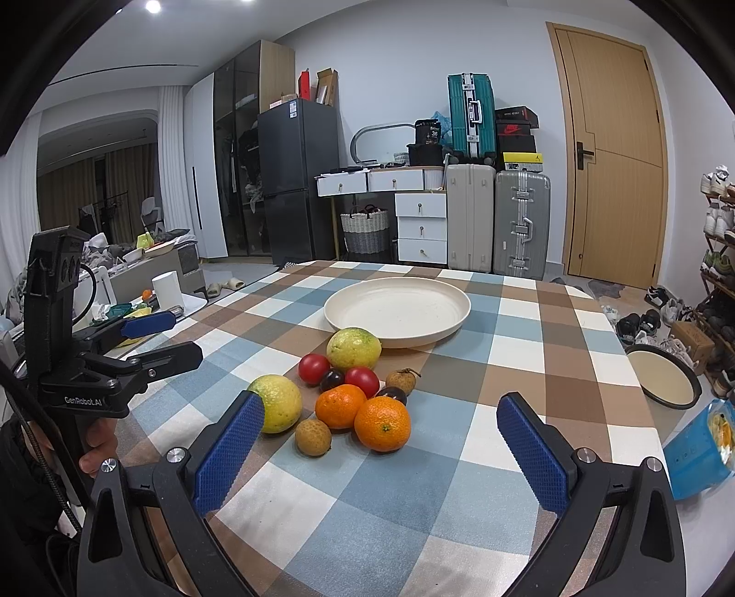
the surface at (186, 224) distance to camera (feet)	9.1
the surface at (258, 239) compared to the surface at (409, 357), nearer	surface at (409, 357)
the surface at (250, 120) depth estimate (feet)	6.4
